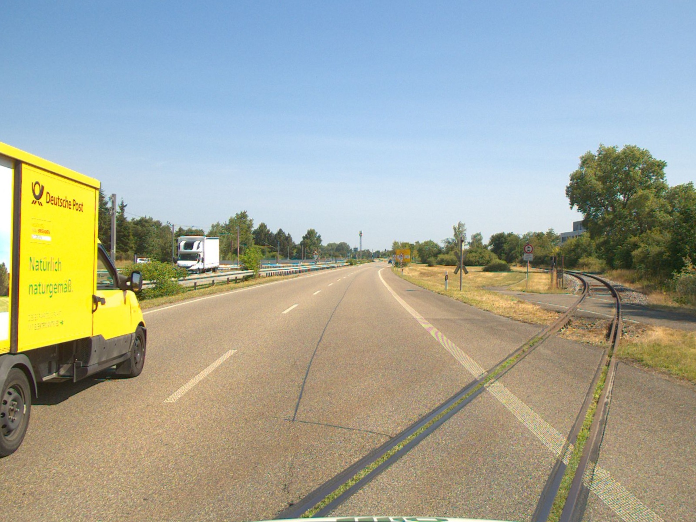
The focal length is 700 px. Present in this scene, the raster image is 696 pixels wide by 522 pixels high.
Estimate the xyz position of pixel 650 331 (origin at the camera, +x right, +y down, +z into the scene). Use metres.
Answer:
(6.26, 1.40, 14.51)

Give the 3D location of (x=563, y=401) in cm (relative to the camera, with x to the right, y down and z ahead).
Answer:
(223, 139, 726)

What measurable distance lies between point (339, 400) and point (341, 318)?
9.30 m

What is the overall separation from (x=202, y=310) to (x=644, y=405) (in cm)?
1310

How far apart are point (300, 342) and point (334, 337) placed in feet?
3.11

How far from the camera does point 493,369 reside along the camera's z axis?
30.0 ft

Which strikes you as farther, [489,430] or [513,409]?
[513,409]

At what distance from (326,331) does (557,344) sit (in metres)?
4.27

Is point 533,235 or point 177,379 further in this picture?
point 533,235

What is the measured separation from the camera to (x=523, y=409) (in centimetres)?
687

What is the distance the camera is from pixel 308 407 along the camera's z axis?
22.4 feet

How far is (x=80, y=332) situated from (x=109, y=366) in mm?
917

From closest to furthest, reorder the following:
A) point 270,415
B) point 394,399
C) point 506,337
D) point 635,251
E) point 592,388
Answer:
point 270,415
point 394,399
point 592,388
point 506,337
point 635,251

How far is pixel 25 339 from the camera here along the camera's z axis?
537cm

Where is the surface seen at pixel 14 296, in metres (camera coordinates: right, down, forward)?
(-2.51, 0.25, 5.31)

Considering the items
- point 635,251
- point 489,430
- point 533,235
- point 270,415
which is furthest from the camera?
point 635,251

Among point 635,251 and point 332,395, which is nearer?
point 332,395

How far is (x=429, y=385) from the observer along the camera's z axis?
8.15m

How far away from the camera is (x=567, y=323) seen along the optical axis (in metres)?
17.0

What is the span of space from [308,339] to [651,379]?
5.75 metres

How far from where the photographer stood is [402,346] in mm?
11479

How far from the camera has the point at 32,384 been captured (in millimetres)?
6133

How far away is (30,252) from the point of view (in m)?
5.55
